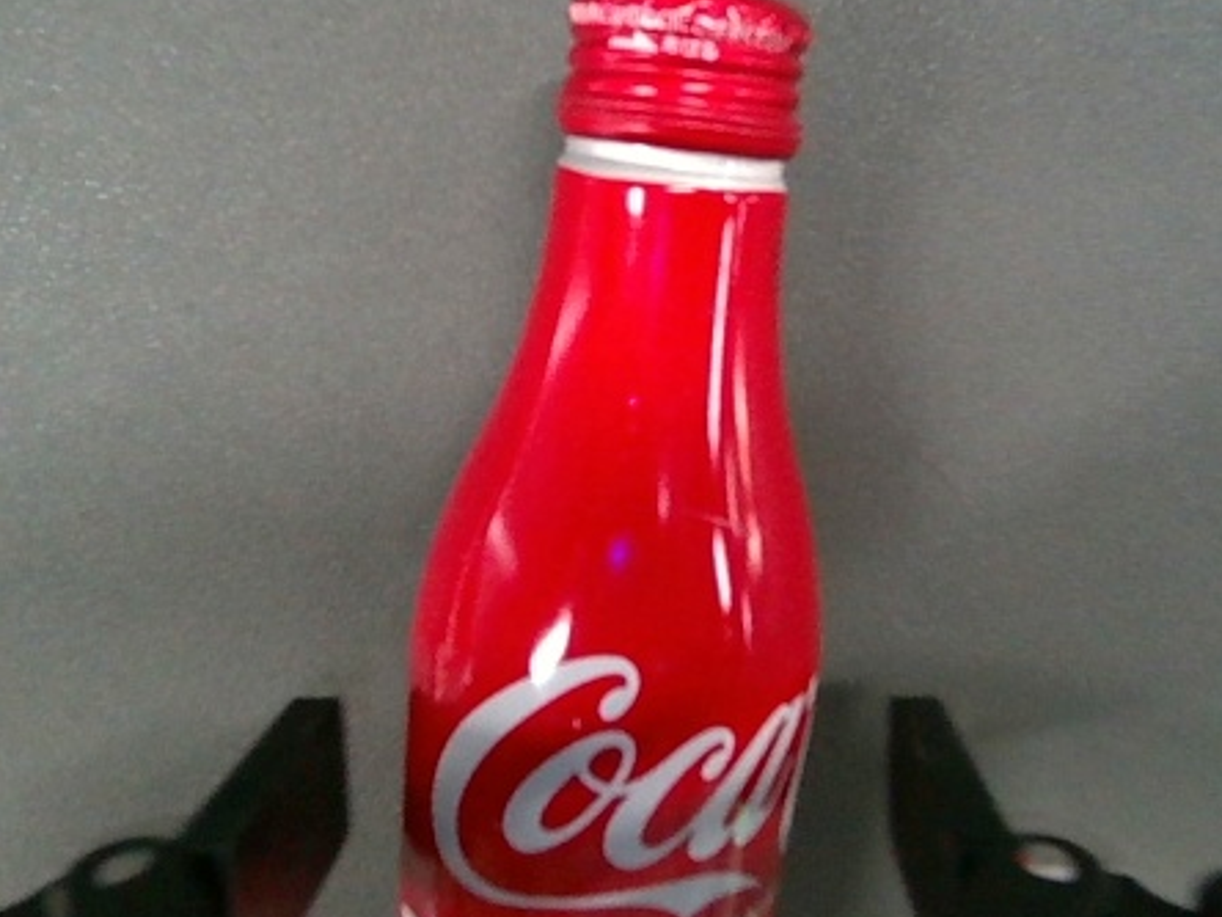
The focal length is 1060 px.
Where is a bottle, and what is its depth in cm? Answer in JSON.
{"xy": [634, 477], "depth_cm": 11.1}
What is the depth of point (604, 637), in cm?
10.9
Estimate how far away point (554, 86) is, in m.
0.148
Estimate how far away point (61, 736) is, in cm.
16.8
